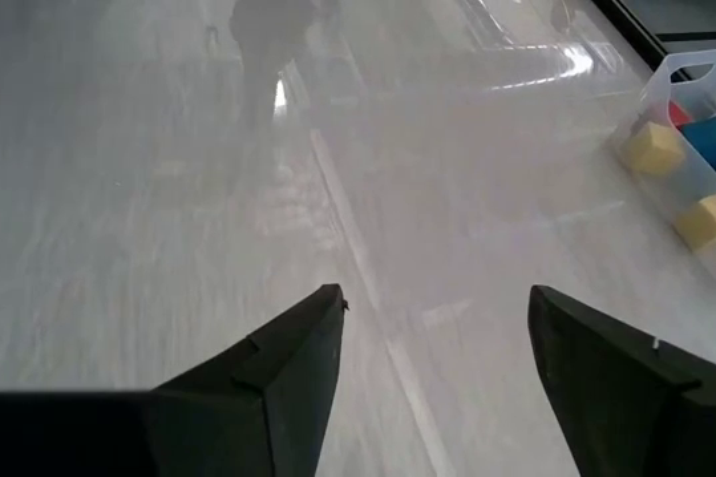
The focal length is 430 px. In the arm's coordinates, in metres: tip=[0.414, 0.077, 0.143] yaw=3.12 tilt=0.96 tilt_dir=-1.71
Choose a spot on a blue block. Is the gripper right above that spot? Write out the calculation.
Blue block: at (706, 133)
Where the gripper would land: (366, 421)
Offset right in the image ≈ 0.270 m
Offset up in the image ≈ 0.224 m
Image right, in the arm's axes = (cos(yaw), sin(yaw)) = (cos(3.12), sin(3.12)) = (-1.000, 0.022)
Image up, in the arm's axes = (-sin(yaw), cos(yaw)) = (-0.022, -1.000)
Move = offset right · image right + offset up · image up = 0.270 · (-1.000, 0.022) + 0.224 · (-0.022, -1.000) = (-0.275, -0.218) m
Goal = tip + move = (0.414, 0.077) + (-0.275, -0.218) = (0.139, -0.141) m
Distance to move = √((-0.275)² + (-0.218)²) = 0.351 m
Lined up (within 0.02 m)? 0.351 ≥ 0.02, so no
